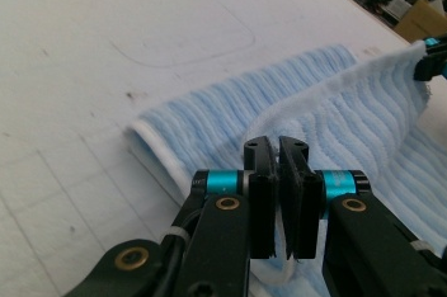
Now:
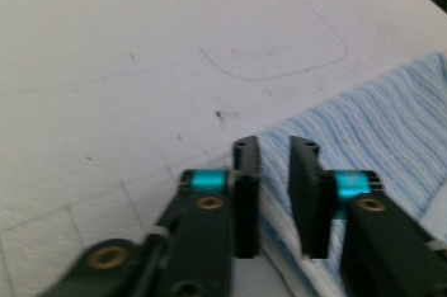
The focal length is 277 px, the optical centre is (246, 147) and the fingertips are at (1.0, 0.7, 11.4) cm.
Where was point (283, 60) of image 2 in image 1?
[193, 49]
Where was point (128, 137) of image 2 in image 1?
[44, 117]
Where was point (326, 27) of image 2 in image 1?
[236, 20]
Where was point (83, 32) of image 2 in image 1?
out of view
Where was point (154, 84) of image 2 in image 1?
[67, 74]
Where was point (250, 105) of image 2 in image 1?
[159, 87]
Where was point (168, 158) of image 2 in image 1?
[81, 130]
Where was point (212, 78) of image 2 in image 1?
[124, 66]
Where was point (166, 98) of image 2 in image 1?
[80, 85]
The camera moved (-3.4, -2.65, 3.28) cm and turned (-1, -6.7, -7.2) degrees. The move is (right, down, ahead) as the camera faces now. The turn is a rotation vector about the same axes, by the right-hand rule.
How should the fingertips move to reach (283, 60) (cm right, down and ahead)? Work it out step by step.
Same point in image 1: (193, 49)
Lens distortion: small
Without the rotation = (193, 49) rotated by (1, 6.7, 7.2) degrees = (239, 41)
Parallax in x = 239 - 283 = -44 px
Pixels from centre = 239 - 246 = -7 px
Depth = (focal length × move right - pixels from centre × move ahead) / parallax = (277 × (-3.4) - (-7) × 3.28) / (-44) = (-941.8 - (-22.96)) / (-44) = -918.84 / (-44) = 20.9 cm
Right of the camera = (x - centre x) × depth / focal length = (283 - 246) × 20.9 / 277 = 2.8 cm
Down from the camera = (y - centre y) × depth / focal length = (60 - 147) × 20.9 / 277 = -6.6 cm
Offset = (right, down, depth) - fingertips = (2.8, -6.6, 20.9) - (1.0, 0.7, 11.4) = (1.8, -7.3, 9.5) cm
Between the fingers? no
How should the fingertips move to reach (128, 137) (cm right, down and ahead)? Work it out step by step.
Same point in image 1: (44, 117)
Lens distortion: small
Without the rotation = (44, 117) rotated by (1, 6.7, 7.2) degrees = (94, 93)
Parallax in y = 93 - 137 = -44 px
Pixels from centre = 93 - 147 = -54 px
Depth = (focal length × move down - pixels from centre × move ahead) / parallax = (277 × (-2.65) - (-54) × 3.28) / (-44) = (-734.05 - (-177.12)) / (-44) = -556.93 / (-44) = 12.7 cm
Right of the camera = (x - centre x) × depth / focal length = (128 - 246) × 12.7 / 277 = -5.4 cm
Down from the camera = (y - centre y) × depth / focal length = (137 - 147) × 12.7 / 277 = -0.5 cm
Offset = (right, down, depth) - fingertips = (-5.4, -0.5, 12.7) - (1.0, 0.7, 11.4) = (-6.4, -1.2, 1.3) cm
Between the fingers? no
